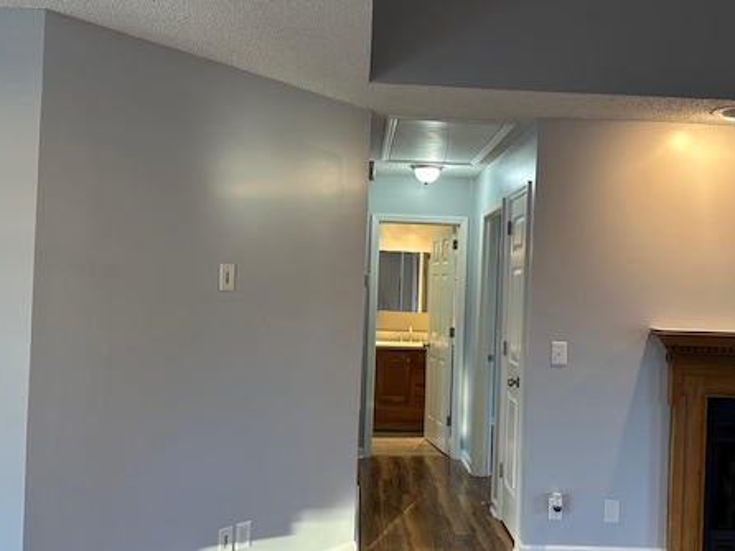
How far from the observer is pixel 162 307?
2962 mm

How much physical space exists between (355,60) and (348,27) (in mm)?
342

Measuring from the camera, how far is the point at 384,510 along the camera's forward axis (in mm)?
4529

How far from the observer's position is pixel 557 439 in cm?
375

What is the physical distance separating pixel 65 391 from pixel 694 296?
9.84 ft

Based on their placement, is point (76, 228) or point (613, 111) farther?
point (613, 111)

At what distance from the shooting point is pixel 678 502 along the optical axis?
12.0ft

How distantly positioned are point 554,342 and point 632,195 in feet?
2.81

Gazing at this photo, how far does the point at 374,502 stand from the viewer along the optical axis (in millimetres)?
4697

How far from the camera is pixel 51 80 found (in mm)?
2653

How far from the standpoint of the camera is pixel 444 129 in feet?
13.8

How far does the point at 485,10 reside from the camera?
331 cm

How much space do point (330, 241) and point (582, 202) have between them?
1.32 meters

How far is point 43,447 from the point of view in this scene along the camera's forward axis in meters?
2.64

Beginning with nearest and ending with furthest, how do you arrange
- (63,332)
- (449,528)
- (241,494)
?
(63,332), (241,494), (449,528)

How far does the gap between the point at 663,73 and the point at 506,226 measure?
1.45 m

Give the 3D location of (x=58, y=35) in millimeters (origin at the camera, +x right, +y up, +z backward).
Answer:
(-1092, 848, -2665)

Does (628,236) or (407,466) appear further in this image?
(407,466)

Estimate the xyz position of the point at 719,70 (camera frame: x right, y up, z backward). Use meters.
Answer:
(1.62, 0.95, -3.32)

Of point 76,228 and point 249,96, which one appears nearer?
point 76,228

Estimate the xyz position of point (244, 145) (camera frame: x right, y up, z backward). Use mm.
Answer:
(-535, 565, -3245)

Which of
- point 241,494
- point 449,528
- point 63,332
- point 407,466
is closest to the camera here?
point 63,332

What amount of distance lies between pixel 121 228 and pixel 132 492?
1026 mm
